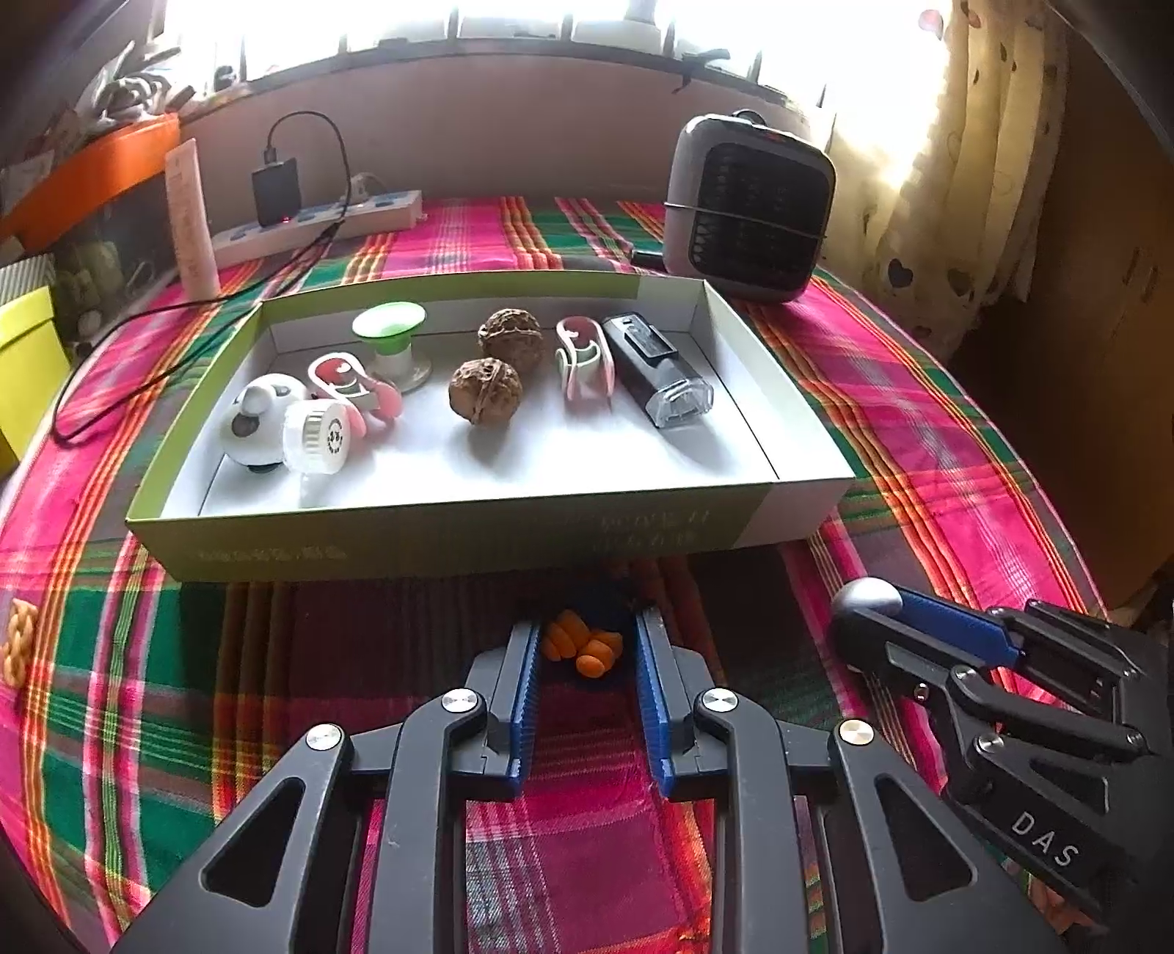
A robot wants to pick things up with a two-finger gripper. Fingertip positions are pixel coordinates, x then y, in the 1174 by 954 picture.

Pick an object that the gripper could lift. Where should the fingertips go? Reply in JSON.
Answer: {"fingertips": [[553, 339], [698, 433]]}

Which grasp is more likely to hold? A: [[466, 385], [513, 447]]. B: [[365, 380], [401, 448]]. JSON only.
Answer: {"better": "A", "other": "misses"}

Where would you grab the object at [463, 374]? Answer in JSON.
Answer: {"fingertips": [[426, 426], [543, 400]]}

